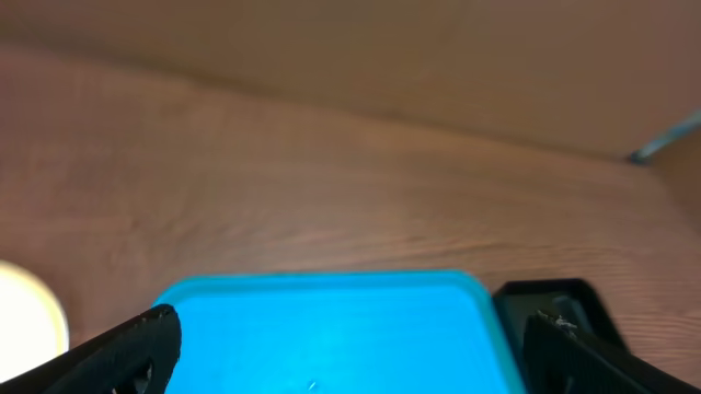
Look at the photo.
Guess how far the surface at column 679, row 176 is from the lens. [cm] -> 89.6 cm, roughly.
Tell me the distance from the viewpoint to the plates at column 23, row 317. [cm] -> 30.8 cm from the camera.
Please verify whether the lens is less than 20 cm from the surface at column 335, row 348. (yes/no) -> No
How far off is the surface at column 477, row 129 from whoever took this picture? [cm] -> 73.1 cm or so.
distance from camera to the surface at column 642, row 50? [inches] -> Around 24.0 in.
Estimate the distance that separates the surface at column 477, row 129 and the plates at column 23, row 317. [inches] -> It's about 28.8 in.
